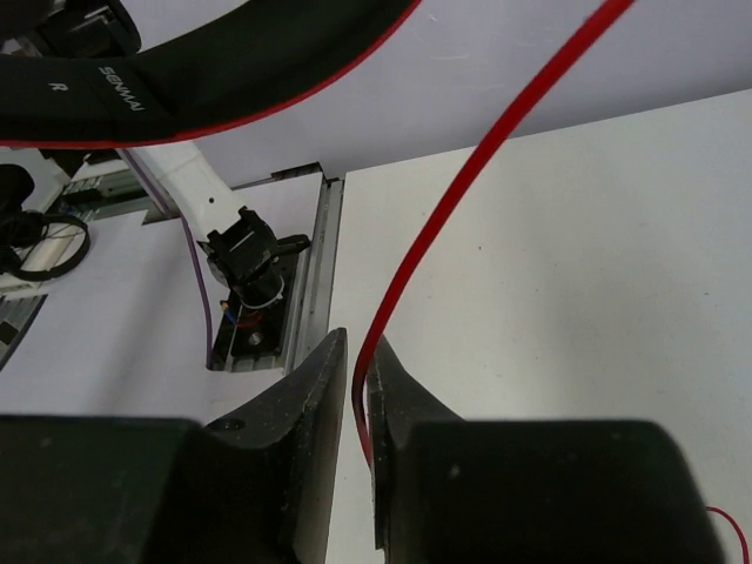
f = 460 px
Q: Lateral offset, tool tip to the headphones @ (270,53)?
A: 23 millimeters left
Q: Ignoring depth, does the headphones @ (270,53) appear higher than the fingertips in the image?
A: yes
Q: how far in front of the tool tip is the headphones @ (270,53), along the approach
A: 47 millimeters
